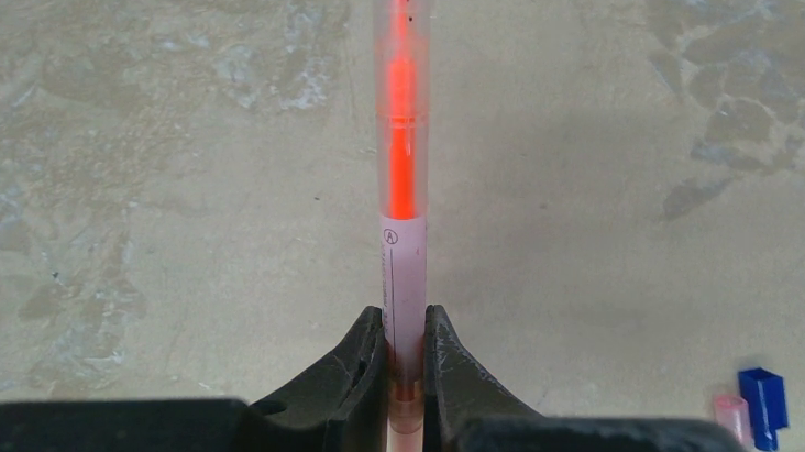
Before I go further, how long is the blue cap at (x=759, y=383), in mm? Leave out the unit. 35
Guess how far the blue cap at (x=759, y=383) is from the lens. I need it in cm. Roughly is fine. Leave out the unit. 20
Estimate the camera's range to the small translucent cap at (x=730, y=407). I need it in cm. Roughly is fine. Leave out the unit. 20
